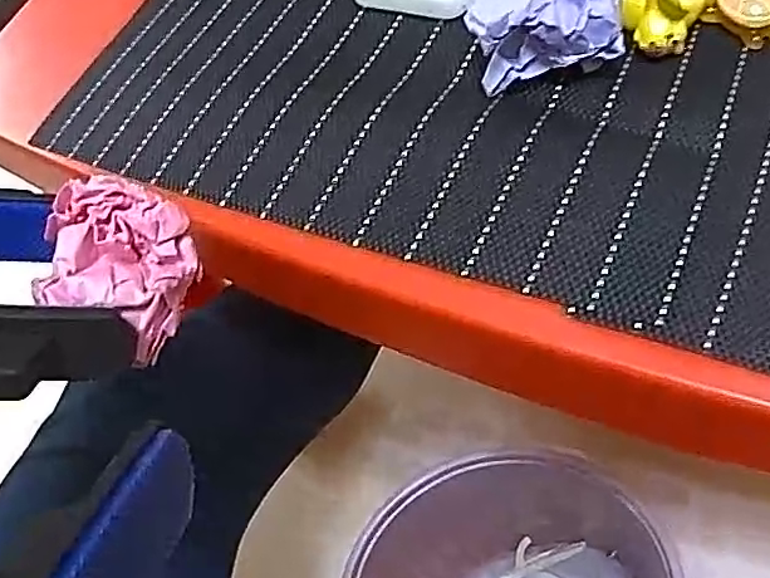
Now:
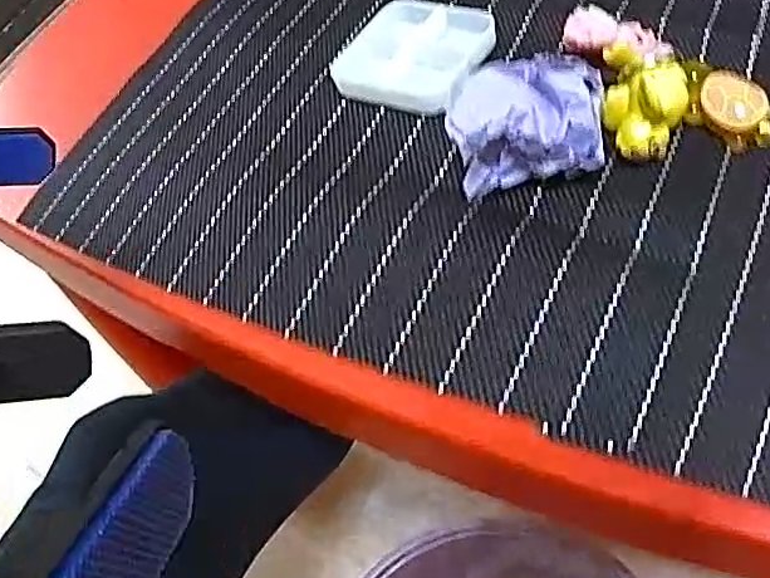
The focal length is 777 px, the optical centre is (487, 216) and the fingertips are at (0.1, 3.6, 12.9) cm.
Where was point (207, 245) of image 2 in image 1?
[225, 150]
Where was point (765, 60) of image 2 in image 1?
out of view
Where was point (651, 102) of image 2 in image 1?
out of view
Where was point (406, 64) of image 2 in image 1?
out of view
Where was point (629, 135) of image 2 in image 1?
[648, 31]
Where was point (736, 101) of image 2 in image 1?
[752, 1]
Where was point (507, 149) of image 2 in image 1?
[528, 40]
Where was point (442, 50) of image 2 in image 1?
out of view
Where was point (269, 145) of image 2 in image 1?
[287, 54]
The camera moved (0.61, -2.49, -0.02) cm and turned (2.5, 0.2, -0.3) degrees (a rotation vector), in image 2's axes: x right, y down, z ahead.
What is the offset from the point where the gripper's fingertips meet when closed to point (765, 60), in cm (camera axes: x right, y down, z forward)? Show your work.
In image 1: out of view, so can't triangulate
Estimated depth ≈ 29.4 cm
Right of the camera ≈ 11.2 cm
Down from the camera ≈ -6.3 cm
Offset = (right, down, depth) - fingertips = (11.2, -6.3, 29.4) - (0.1, 3.6, 12.9) = (11.1, -9.9, 16.5) cm
If I closed now, would that point be between the fingertips? no
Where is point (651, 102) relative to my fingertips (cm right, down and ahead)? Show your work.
In image 1: out of view, so can't triangulate
Estimated depth ≈ 26.3 cm
Right of the camera ≈ 5.7 cm
Down from the camera ≈ -4.0 cm
Offset = (right, down, depth) - fingertips = (5.7, -4.0, 26.3) - (0.1, 3.6, 12.9) = (5.6, -7.6, 13.4) cm
If I closed now, would that point be between the fingertips? no
